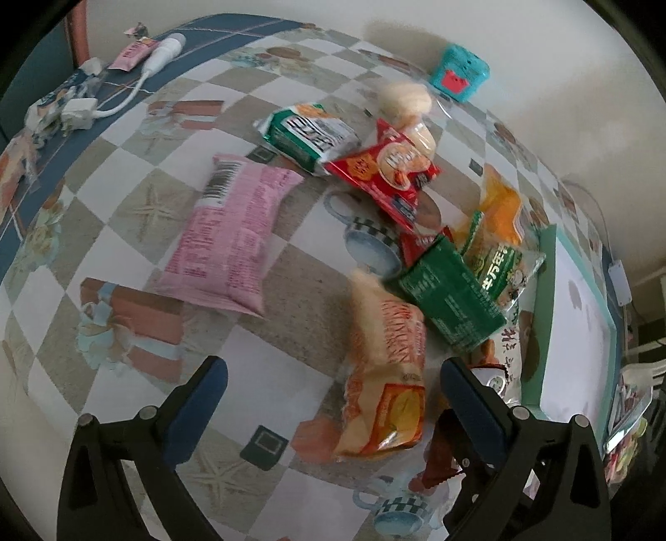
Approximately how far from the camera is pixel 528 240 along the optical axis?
0.241 m

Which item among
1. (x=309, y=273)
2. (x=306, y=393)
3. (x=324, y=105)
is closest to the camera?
(x=306, y=393)

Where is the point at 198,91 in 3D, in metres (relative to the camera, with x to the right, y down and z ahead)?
(-0.145, -0.213, 0.190)

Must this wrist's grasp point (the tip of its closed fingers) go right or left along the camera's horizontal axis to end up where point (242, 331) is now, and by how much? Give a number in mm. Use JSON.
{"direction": "left", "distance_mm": 52}

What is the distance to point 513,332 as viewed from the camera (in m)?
0.167

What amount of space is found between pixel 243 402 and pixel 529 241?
33.5 centimetres

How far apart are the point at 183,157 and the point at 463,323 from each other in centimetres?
24.3

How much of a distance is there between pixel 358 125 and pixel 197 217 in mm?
187

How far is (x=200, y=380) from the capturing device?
81 mm

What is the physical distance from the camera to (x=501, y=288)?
6.26 inches

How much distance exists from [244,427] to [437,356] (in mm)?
136

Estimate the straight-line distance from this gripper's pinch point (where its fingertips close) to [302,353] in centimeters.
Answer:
2.4

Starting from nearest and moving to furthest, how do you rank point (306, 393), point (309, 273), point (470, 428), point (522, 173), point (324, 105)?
point (470, 428)
point (306, 393)
point (309, 273)
point (324, 105)
point (522, 173)

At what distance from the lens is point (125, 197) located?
0.468 ft

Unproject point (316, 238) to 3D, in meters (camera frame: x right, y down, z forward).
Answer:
(-0.010, -0.032, 0.171)

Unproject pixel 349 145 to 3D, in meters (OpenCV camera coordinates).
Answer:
(0.014, -0.109, 0.176)

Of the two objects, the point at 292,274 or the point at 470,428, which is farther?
the point at 292,274

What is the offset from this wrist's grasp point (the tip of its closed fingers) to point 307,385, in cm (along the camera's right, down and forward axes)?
(-1.4, 2.4, 1.1)

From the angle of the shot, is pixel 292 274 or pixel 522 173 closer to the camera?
pixel 292 274

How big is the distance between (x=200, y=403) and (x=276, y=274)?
0.095 m

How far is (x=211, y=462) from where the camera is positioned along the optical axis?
110mm

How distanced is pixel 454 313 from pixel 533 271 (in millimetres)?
86

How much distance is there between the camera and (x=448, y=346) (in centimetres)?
17.1

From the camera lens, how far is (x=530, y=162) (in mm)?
322

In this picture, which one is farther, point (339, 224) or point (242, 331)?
point (339, 224)

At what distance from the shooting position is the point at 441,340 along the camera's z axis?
171mm

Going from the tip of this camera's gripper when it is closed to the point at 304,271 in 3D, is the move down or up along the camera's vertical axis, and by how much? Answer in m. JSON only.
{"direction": "up", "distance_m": 0.044}
